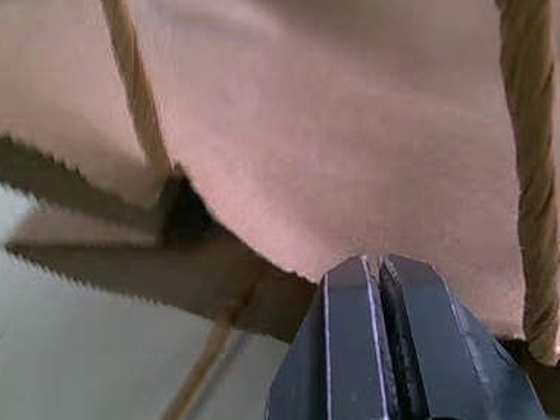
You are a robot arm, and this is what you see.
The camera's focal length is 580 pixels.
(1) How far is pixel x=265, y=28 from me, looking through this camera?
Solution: 16.7 centimeters, roughly.
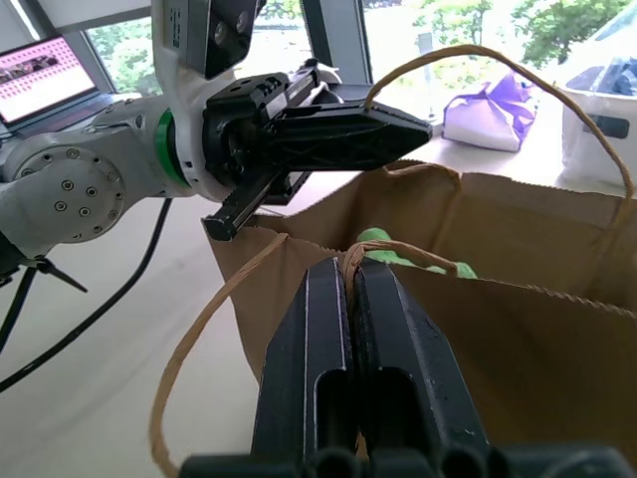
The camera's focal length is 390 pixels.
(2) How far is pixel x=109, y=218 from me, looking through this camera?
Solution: 21.9 centimeters, roughly.
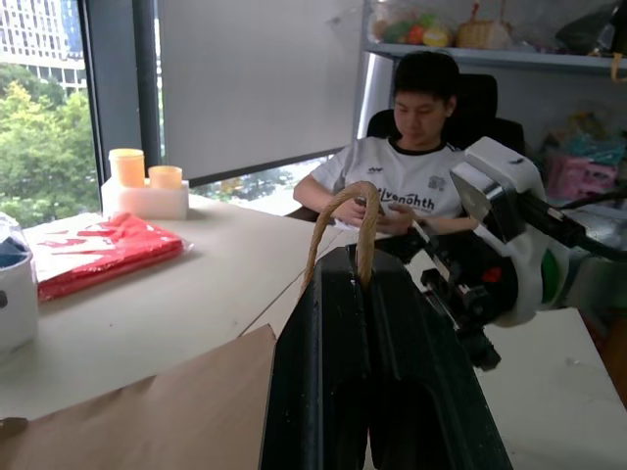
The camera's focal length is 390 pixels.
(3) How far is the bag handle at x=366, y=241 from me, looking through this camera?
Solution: 7.9 centimeters, roughly.
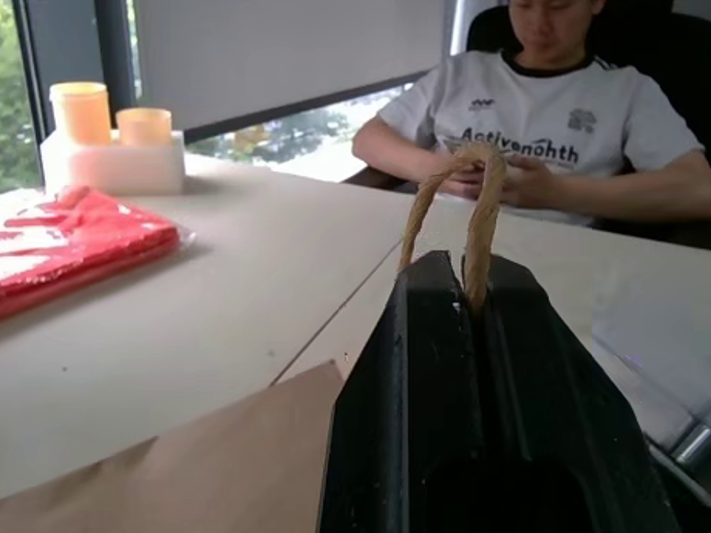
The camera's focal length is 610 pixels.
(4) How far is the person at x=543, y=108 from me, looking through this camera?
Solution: 102.5 centimeters, roughly.
